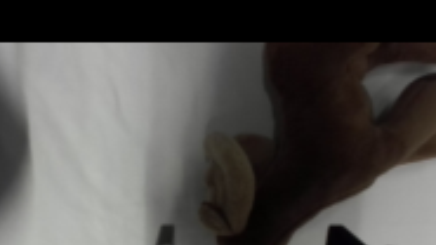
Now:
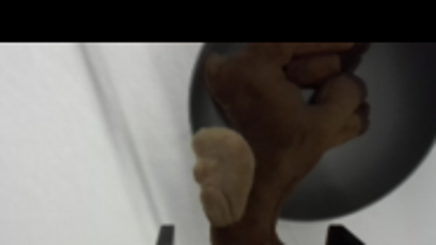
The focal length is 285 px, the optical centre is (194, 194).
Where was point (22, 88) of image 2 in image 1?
out of view
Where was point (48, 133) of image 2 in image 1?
out of view
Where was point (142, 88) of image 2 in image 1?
out of view
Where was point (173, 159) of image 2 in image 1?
out of view
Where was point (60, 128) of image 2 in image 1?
out of view
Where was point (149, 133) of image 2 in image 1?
out of view
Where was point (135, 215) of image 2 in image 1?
out of view
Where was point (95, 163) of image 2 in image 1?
out of view
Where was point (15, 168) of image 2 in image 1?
out of view
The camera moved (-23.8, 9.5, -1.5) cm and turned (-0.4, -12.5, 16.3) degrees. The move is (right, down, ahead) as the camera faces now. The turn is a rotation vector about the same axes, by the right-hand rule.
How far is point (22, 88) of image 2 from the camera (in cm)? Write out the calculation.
In image 1: out of view, so can't triangulate
Depth ~ 29.0 cm
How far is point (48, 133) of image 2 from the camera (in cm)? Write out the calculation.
In image 1: out of view, so can't triangulate
Depth ~ 29.9 cm
